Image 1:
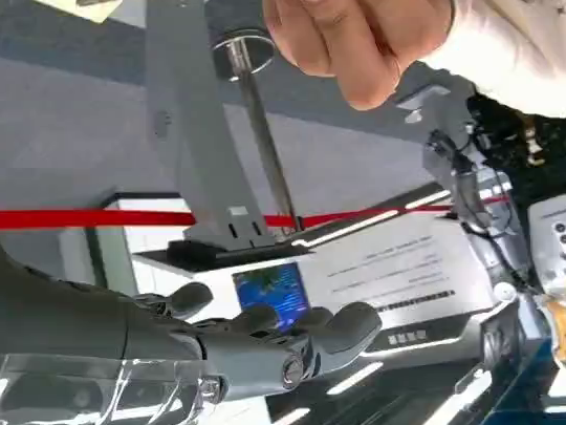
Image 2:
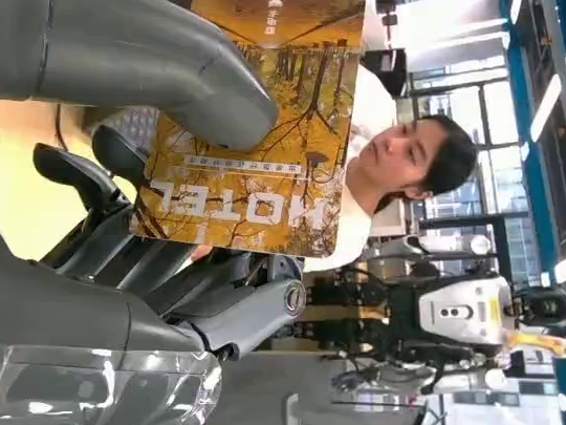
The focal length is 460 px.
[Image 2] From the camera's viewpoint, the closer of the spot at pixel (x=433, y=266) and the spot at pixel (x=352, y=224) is the spot at pixel (x=352, y=224).
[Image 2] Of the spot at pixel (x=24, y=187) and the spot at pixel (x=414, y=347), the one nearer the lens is the spot at pixel (x=24, y=187).
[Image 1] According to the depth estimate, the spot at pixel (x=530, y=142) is 1.52 meters from the camera.
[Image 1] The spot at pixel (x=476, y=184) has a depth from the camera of 1.65 meters.
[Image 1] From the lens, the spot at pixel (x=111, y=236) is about 2.55 meters away.
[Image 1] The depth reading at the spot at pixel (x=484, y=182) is 1.63 meters.
